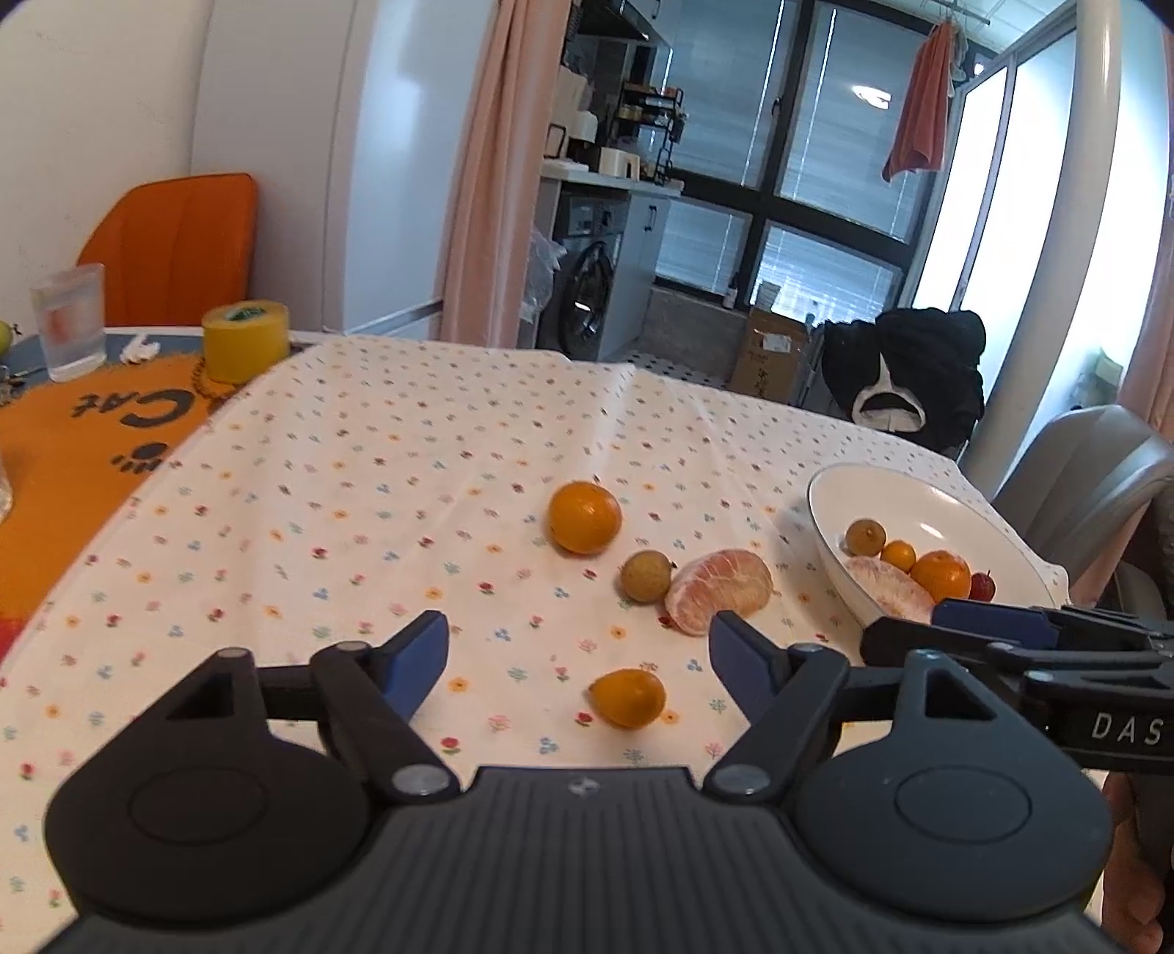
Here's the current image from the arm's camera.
[request] Write the position of the peeled pink citrus segment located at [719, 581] relative to the camera as x, y, z, in centimeters, using the axes x right, y down, z forward.
[reply] [6.8, 4.5, 26.3]
[request] pos of the yellow tape roll relative to cam, x right, y down, z forward, in centimeters
[reply] [-26.8, -12.3, 36.6]
